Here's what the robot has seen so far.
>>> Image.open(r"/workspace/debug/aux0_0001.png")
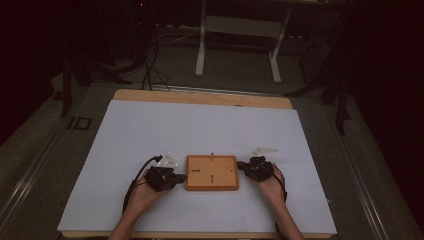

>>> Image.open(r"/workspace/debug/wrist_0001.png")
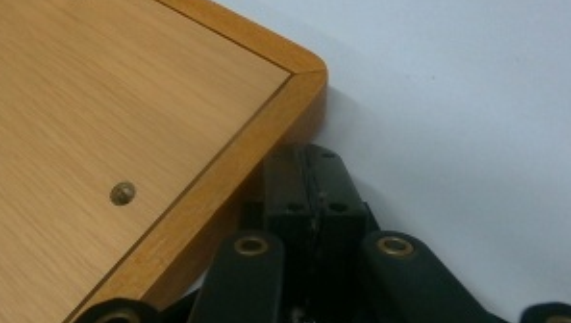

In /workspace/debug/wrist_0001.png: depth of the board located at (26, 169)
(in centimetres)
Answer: 9.8 cm
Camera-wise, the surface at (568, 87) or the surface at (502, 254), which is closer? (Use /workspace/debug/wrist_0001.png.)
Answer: the surface at (502, 254)
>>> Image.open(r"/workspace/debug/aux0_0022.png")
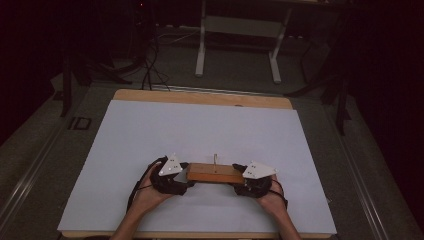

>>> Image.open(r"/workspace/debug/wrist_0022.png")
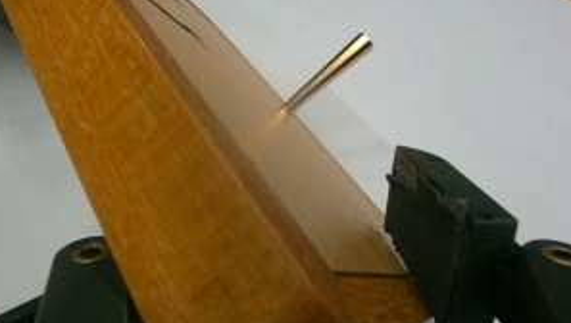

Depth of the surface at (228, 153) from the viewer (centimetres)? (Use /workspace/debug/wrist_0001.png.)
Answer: 9.8 cm
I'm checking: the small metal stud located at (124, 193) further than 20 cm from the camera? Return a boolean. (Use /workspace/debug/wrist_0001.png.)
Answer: false
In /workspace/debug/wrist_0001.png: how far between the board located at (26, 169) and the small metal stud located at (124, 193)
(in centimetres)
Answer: 2.7 cm
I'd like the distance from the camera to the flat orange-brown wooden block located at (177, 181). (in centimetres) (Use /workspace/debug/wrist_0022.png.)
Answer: 5.6 cm
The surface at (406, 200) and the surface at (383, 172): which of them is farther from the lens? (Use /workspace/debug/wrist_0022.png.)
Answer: the surface at (383, 172)
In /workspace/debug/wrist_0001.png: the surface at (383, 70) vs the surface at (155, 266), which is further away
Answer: the surface at (383, 70)
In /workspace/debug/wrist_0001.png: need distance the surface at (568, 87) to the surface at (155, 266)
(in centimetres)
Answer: 12.8 cm
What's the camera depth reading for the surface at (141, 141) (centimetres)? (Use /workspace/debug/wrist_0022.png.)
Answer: 5.9 cm
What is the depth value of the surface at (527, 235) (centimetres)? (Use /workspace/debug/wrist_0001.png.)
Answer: 10.8 cm
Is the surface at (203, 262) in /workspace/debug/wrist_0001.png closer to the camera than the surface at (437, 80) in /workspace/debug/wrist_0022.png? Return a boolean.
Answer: true
